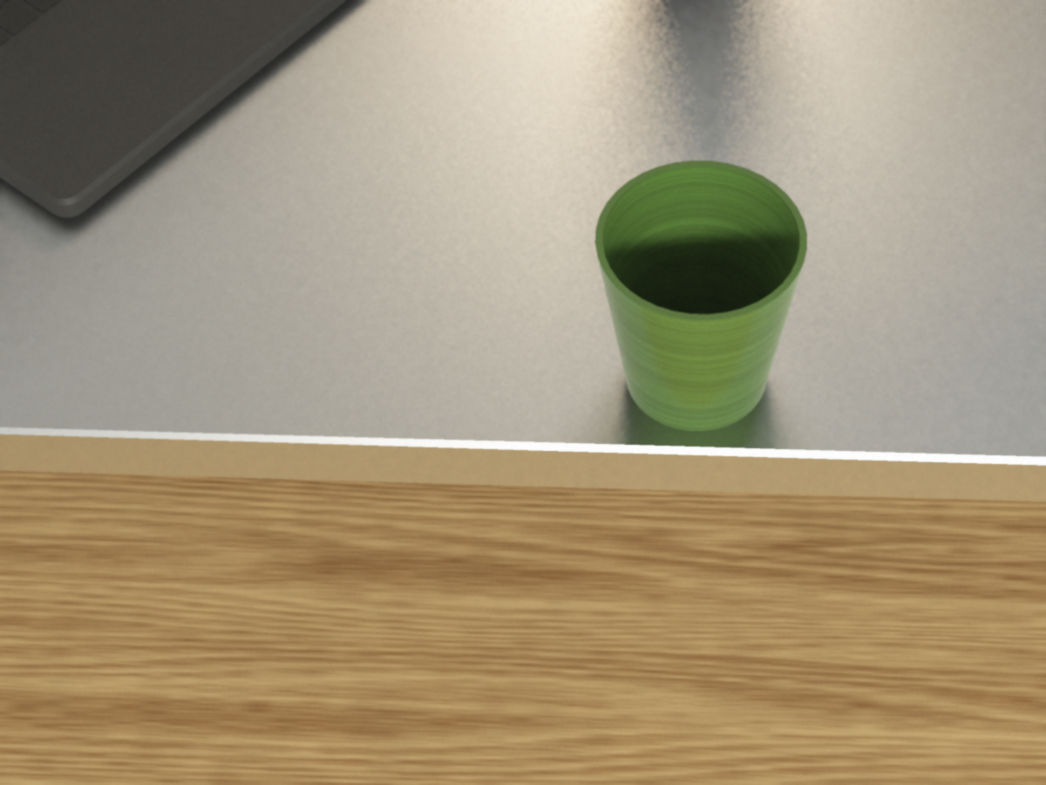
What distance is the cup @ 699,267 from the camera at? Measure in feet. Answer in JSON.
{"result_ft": 3.9}

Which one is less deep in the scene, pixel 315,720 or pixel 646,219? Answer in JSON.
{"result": "pixel 646,219"}

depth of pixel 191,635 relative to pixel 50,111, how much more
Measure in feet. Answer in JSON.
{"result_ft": 2.9}

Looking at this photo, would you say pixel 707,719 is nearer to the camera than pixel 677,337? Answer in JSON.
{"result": false}

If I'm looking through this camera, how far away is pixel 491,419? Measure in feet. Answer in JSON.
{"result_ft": 3.9}

